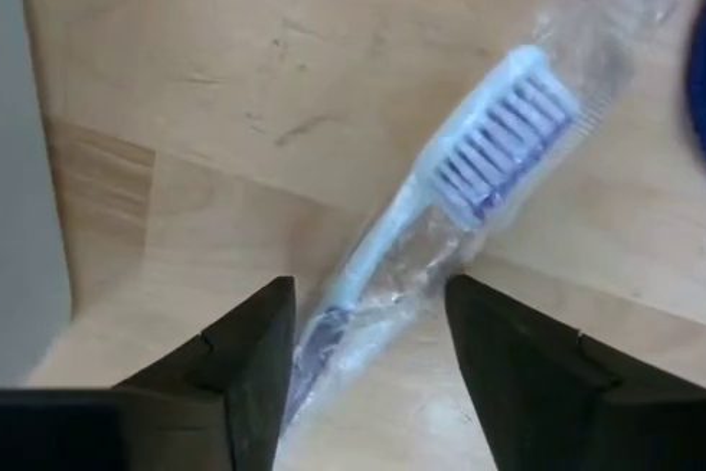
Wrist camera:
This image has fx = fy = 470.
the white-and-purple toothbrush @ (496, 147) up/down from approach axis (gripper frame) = Up 3.5 cm
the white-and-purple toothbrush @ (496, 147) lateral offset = Right 2.4 cm
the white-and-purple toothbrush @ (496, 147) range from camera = 9.4 cm
